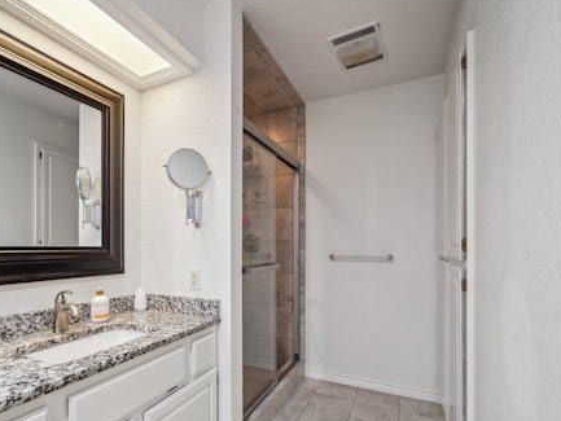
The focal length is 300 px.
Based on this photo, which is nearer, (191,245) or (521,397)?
(521,397)

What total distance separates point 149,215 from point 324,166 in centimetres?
163

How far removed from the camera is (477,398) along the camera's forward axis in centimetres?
124

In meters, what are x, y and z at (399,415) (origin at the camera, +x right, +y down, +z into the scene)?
(0.83, 1.47, 2.07)

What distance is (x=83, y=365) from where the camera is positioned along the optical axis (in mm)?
824

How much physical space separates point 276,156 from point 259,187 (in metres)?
0.38

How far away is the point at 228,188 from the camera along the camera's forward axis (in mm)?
1517

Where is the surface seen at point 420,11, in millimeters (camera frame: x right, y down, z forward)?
(770, -1110, 1866)

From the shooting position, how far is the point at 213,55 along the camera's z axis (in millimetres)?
1642

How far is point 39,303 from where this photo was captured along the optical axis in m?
1.16

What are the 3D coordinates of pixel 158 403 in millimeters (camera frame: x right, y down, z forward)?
(-497, 784, 1085)

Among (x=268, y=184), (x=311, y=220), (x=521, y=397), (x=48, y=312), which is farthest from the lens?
(x=311, y=220)

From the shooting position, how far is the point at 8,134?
114 centimetres

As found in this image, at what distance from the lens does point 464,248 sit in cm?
145

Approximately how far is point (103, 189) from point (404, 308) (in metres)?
2.34

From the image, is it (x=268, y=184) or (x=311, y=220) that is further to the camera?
(x=311, y=220)

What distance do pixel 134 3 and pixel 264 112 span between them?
5.74 feet

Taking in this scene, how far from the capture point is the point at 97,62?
1509 millimetres

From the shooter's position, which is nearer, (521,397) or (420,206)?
(521,397)

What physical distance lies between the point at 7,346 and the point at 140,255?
2.59 ft

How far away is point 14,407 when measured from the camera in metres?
0.65

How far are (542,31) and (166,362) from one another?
1.52 m

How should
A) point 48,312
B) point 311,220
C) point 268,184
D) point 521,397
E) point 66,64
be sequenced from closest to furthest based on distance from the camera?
point 521,397, point 48,312, point 66,64, point 268,184, point 311,220
